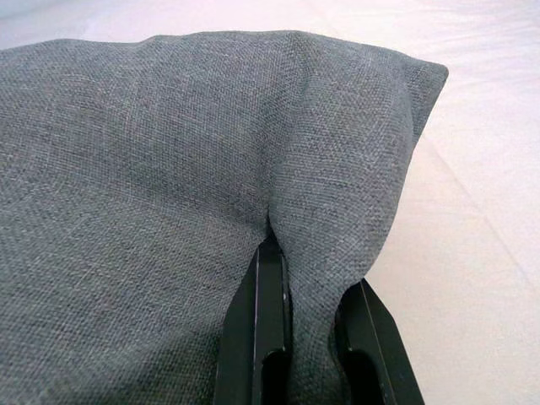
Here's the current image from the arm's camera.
In camera coordinates, the fabric at 170,169 has a depth of 0.101 metres.
The estimated depth of the point at 383,221 from the camera is 0.070 metres.
The scene depth at the point at 173,73 is 0.105 metres.
Comparing the point at 282,132 with the point at 301,251, the nearer to the camera is the point at 301,251.
The segment joining the fabric at 170,169 and the point at 225,284 has a length of 0.037 metres.
